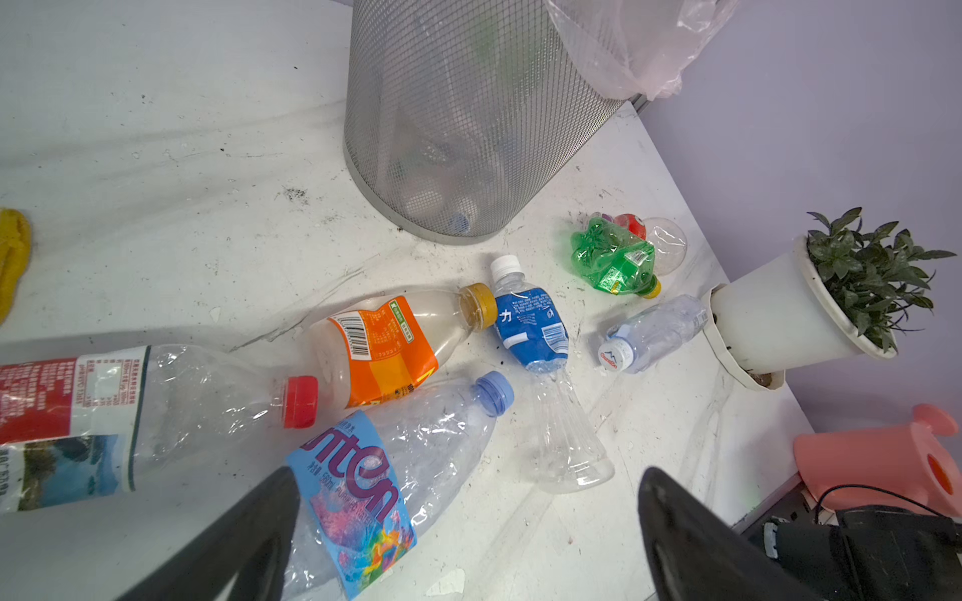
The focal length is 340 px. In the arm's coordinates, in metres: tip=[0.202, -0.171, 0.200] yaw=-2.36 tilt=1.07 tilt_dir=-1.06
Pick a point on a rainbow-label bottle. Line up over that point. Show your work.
Rainbow-label bottle: pixel (365, 495)
Spot straight below the gripper: (373, 503)
Gap right in the image ≈ -0.006 m
Gap up in the image ≈ 0.004 m
Image right, in the arm's axes = (cos(yaw), sin(yaw)) = (cos(-2.36), sin(-2.36)) = (-0.710, -0.704)
Image up, in the arm's axes = (-sin(yaw), cos(yaw)) = (0.704, -0.710)
Move = gap right × image right + gap up × image up = -0.006 × (-0.710, -0.704) + 0.004 × (0.704, -0.710) = (0.007, 0.001) m
Target = tip + move = (0.202, -0.171) + (0.007, 0.001) = (0.209, -0.170) m
Length of the move = √(0.007² + 0.001²) = 0.007 m
Already lined up (within 0.02 m)? 0.007 < 0.02, so yes
